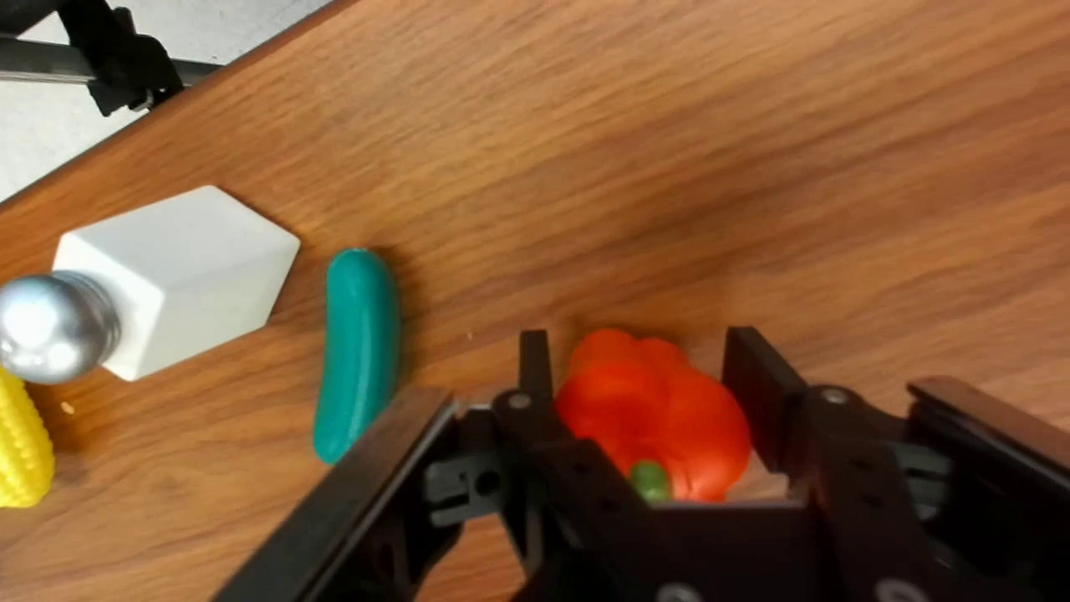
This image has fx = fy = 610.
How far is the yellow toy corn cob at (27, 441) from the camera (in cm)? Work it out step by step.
Physical span ≈ 4.5 cm
Edge pixels: (27, 393), (27, 507)
Span in the image = 507 - 393 = 114 px
Distance from the camera = focal length * physical span / span in the image = 610 * 4.5 / 114 = 24.1 cm
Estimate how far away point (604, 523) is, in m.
0.083
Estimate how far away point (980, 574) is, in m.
0.109
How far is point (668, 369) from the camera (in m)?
0.159
